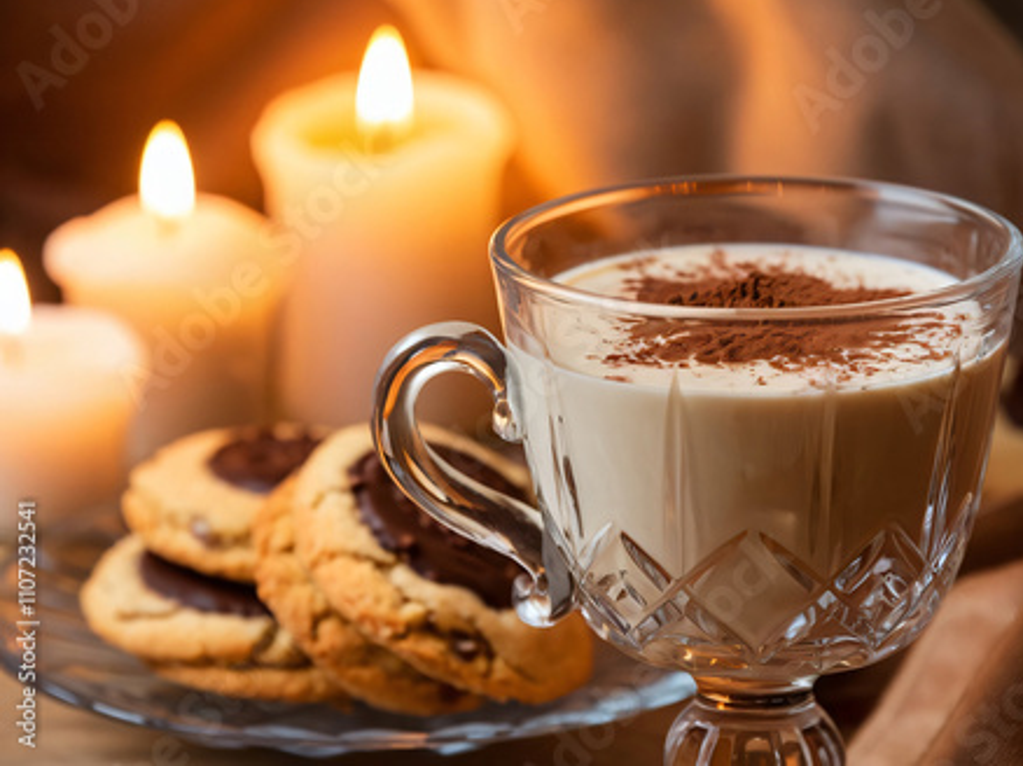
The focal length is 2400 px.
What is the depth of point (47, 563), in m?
0.526
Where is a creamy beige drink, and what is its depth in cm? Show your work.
Pixel: (757, 442)
Opposite edges: (529, 442), (986, 442)
Size in the image = 986 - 529 = 457 px
Physical size ≈ 7.2 cm
Distance = focal length × physical size / size in the image = 2400 × 7.2 / 457 = 37.8 cm
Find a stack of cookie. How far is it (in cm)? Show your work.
Pixel: (321, 580)
Opposite edges: (124, 538), (587, 641)
Size in the image = √((587 - 124)² + (641 - 538)²) = 474 px
Physical size ≈ 8.9 cm
Distance = focal length × physical size / size in the image = 2400 × 8.9 / 474 = 45.1 cm
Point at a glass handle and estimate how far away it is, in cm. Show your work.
Pixel: (454, 484)
Opposite edges: (405, 337), (545, 624)
Size in the image = √((545 - 405)² + (624 - 337)²) = 319 px
Physical size ≈ 5.4 cm
Distance = focal length × physical size / size in the image = 2400 × 5.4 / 319 = 40.6 cm
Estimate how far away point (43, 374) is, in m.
0.559
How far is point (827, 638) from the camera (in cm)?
38.7
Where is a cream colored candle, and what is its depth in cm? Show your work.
Pixel: (379, 225)
Opposite edges: (346, 421), (398, 38)
Size in the image = √((398 - 346)² + (421 - 38)²) = 387 px
Physical size ≈ 9.4 cm
Distance = focal length × physical size / size in the image = 2400 × 9.4 / 387 = 58.3 cm
